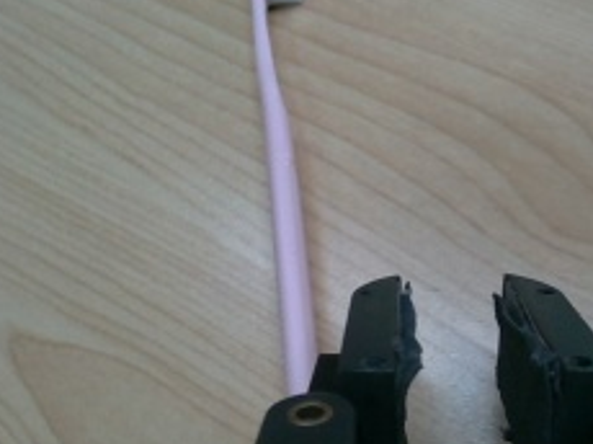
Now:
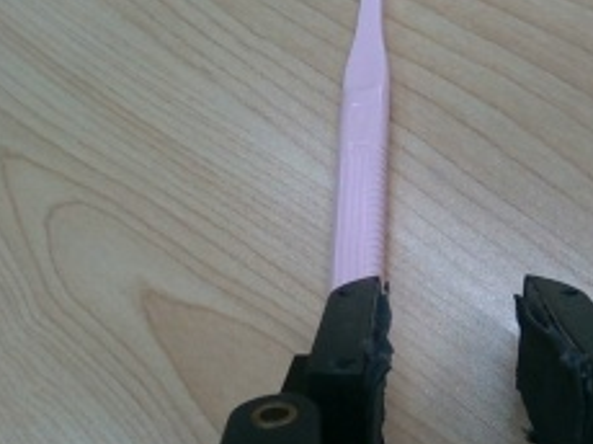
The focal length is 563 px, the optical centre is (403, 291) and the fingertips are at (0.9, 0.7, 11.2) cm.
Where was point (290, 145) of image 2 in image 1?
[160, 189]
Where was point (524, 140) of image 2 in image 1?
[374, 167]
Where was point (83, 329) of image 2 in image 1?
out of view
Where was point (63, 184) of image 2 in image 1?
out of view
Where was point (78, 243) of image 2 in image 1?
out of view
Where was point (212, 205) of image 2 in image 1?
[84, 248]
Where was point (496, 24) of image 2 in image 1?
[350, 70]
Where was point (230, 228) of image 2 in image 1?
[100, 268]
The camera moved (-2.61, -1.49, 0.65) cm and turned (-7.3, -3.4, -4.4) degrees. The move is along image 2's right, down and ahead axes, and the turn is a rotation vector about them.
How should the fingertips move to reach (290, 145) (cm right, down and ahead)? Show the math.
Match in image 1: (160, 189)
Lens distortion: small
Without the rotation = (160, 189) rotated by (7.3, 3.4, 4.4) degrees = (203, 99)
Disparity in x = 203 − 290 = -87 px
Pixels from centre = 203 − 403 = -200 px
Depth = (focal length × move right − pixels from centre × move ahead) ÷ disparity = (563 × (-2.61) − (-200) × 0.65) ÷ (-87) = (-1469.43 − (-130)) ÷ (-87) = -1339.43 ÷ (-87) = 15.4 cm
Right of the camera = (x − centre x) × depth ÷ focal length = (290 − 403) × 15.4 ÷ 563 = -3.1 cm
Down from the camera = (y − centre y) × depth ÷ focal length = (145 − 291) × 15.4 ÷ 563 = -4.0 cm
Offset = (right, down, depth) − fingertips = (-3.1, -4.0, 15.4) − (0.9, 0.7, 11.2) = (-4.0, -4.7, 4.2) cm
Between the fingers? no
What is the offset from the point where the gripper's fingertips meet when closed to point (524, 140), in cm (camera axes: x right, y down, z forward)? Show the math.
Match in image 1: (374, 167)
Lens distortion: small
Without the rotation = (374, 167) rotated by (7.3, 3.4, 4.4) degrees = (420, 89)
Disparity in x = 420 − 524 = -104 px
Pixels from centre = 420 − 403 = 17 px
Depth = (focal length × move right − pixels from centre × move ahead) ÷ disparity = (563 × (-2.61) − 17 × 0.65) ÷ (-104) = (-1469.43 − 11.05) ÷ (-104) = -1480.48 ÷ (-104) = 14.2 cm
Right of the camera = (x − centre x) × depth ÷ focal length = (524 − 403) × 14.2 ÷ 563 = 3.1 cm
Down from the camera = (y − centre y) × depth ÷ focal length = (140 − 291) × 14.2 ÷ 563 = -3.8 cm
Offset = (right, down, depth) − fingertips = (3.1, -3.8, 14.2) − (0.9, 0.7, 11.2) = (2.2, -4.5, 3.0) cm
Between the fingers? no
